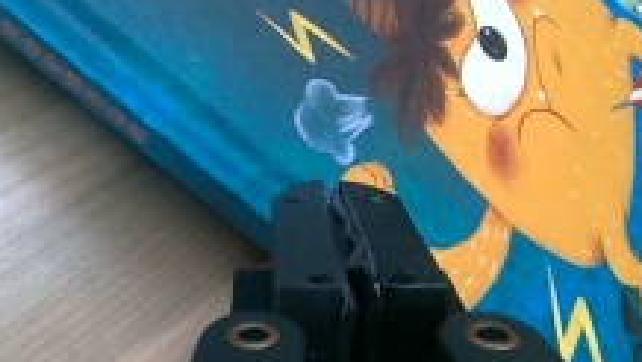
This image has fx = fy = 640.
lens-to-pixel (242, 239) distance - 0.134 m
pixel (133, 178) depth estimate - 0.127 m
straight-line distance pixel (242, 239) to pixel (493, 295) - 0.056 m
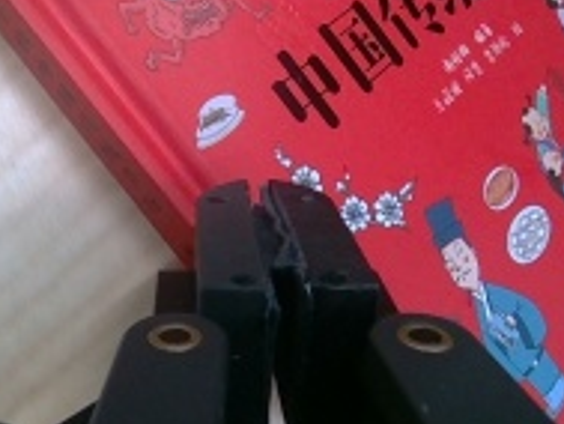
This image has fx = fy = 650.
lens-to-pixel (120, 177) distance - 0.106 m
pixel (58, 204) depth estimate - 0.109 m
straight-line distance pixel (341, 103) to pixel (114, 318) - 0.057 m
